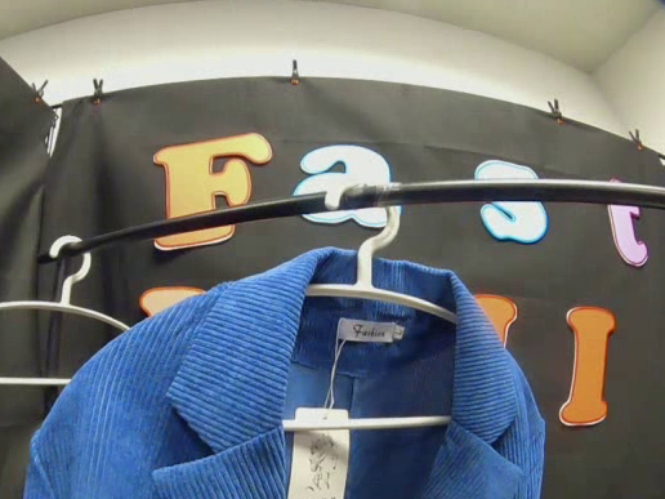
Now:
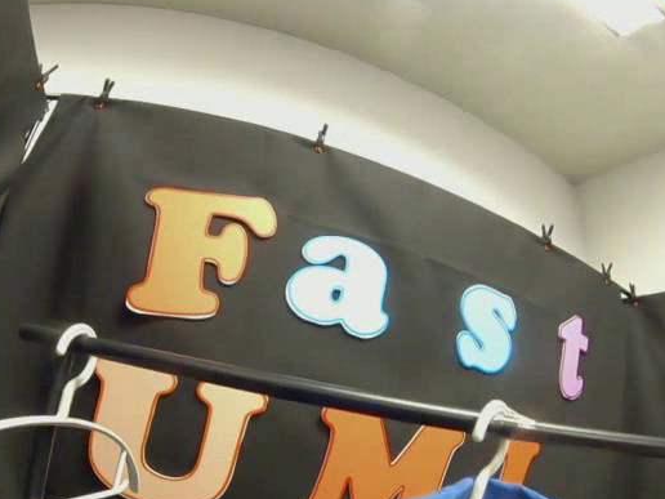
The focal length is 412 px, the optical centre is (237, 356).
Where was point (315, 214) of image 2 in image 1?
[305, 133]
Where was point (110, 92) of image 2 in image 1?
[102, 88]
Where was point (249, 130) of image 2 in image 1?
[227, 82]
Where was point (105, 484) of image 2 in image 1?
hidden
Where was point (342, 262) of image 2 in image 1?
[341, 166]
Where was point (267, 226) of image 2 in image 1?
[263, 153]
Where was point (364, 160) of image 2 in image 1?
[340, 80]
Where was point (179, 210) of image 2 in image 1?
[184, 161]
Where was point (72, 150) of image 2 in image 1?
[85, 141]
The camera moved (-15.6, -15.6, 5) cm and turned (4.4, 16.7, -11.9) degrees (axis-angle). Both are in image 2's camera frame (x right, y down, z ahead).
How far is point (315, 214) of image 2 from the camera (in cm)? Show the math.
In image 1: (305, 133)
Lens distortion: too large to triangulate
Estimated depth ~ 88.4 cm
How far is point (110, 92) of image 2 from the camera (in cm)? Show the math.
In image 1: (102, 88)
Lens distortion: too large to triangulate
Estimated depth ~ 83.9 cm
